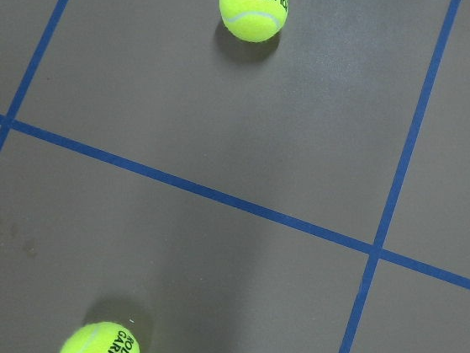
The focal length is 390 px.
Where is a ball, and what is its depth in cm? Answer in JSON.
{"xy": [253, 3], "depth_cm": 35.5}
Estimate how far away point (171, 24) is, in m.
0.416
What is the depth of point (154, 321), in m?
0.381
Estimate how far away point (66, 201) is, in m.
0.393
